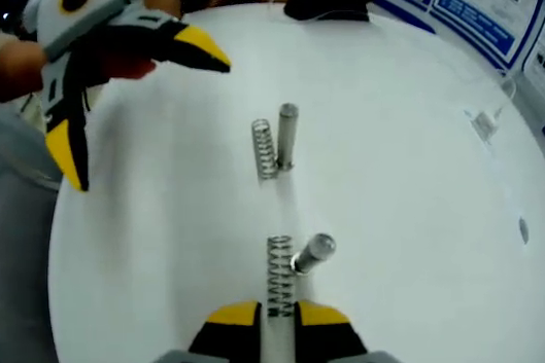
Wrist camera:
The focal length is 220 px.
Input: Not the length, the width: how wide is the small silver coil spring at 280,245?
Output: Approximately 16 millimeters.
Input: How far into the scene is the small silver coil spring at 280,245, counting from the camera?
Output: I'd say 143 millimeters.
